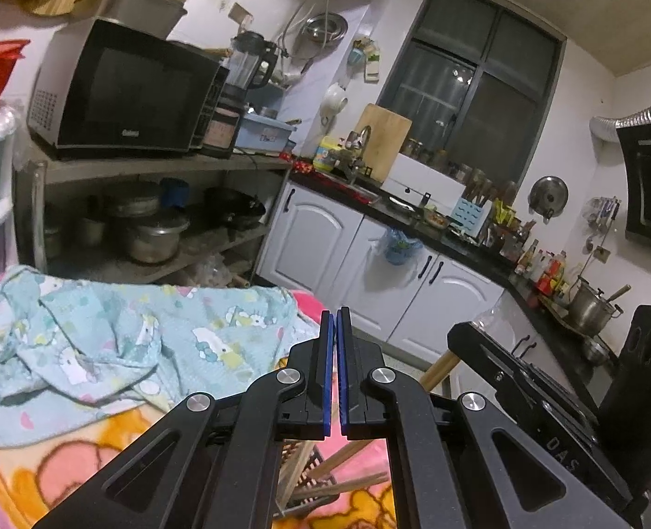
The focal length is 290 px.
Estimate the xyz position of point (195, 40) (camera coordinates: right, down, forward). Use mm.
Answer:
(-510, -859, 768)

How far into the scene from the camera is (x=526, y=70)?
134.9 centimetres

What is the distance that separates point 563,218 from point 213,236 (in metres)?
2.14

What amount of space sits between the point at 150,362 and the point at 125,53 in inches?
22.05

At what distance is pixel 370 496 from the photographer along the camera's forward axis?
1.026 feet

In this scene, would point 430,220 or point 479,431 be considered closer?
point 479,431

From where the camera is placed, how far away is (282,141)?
1.25m

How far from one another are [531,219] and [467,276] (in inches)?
32.18

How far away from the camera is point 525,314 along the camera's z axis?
3.206ft

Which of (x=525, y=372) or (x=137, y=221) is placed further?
(x=137, y=221)

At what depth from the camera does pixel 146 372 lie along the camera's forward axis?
0.32 meters

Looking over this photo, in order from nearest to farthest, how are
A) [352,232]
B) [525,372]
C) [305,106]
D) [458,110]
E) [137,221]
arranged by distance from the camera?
[525,372], [137,221], [352,232], [305,106], [458,110]

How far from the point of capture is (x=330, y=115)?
1.69m

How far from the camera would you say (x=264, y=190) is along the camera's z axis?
4.690 ft

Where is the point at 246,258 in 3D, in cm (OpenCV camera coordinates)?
(-43.7, -2.9, 154.3)

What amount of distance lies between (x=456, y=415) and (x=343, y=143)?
1.87 metres

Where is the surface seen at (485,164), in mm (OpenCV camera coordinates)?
(1093, -672, 1647)

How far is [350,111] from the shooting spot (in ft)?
5.63

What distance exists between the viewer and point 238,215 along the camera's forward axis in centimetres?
123.4

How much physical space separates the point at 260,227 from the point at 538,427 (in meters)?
1.43

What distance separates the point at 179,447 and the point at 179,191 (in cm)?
106.0

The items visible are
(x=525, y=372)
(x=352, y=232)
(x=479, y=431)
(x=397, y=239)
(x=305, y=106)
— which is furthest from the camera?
(x=305, y=106)

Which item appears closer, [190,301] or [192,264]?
[190,301]
